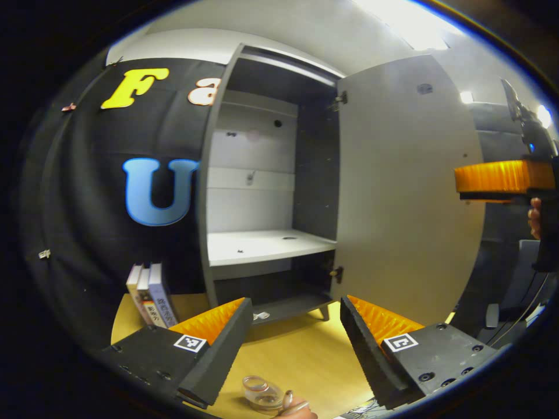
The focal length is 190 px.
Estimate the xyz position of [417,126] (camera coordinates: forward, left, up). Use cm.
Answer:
(25.9, -26.9, 19.1)

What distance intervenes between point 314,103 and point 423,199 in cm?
55.2

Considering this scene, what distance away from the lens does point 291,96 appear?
611 millimetres

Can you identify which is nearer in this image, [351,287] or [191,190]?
[351,287]

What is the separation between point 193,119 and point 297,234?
0.710m

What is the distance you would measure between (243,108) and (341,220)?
0.567 m

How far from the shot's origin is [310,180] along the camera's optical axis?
0.610m

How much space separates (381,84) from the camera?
0.312 metres

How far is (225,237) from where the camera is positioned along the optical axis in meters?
0.531

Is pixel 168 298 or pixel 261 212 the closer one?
pixel 168 298

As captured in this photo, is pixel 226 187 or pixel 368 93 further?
pixel 226 187

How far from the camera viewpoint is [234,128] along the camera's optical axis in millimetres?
591

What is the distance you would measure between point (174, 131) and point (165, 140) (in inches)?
2.33

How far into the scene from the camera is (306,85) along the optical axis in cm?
49.5

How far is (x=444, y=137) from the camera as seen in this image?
8.31 inches

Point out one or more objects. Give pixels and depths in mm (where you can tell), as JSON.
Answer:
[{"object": "tall grey cabinet", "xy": [268, 192], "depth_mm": 659}, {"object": "wooden table", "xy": [302, 361]}]

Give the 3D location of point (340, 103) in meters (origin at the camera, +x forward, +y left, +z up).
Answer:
(0.451, -0.175, 0.364)

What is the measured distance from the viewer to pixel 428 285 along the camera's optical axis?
24.0cm
